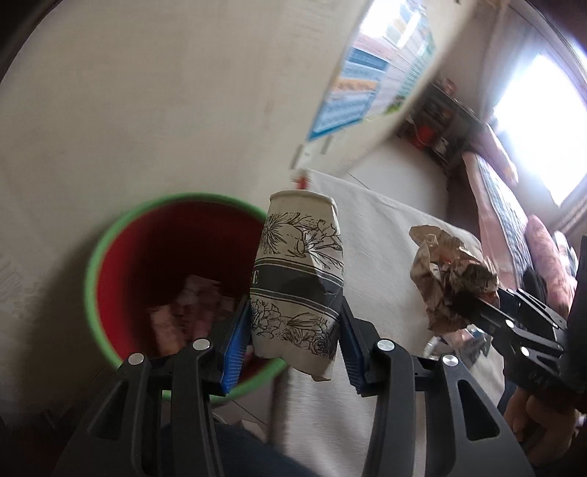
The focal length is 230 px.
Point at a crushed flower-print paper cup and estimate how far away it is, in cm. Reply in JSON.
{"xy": [299, 283], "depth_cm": 9.7}
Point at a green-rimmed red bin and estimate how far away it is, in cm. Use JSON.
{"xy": [121, 250], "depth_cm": 21.7}
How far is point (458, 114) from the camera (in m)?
1.565
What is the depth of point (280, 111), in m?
0.371
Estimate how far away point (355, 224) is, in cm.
35.9
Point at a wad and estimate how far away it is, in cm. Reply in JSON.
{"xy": [448, 279], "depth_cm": 13.4}
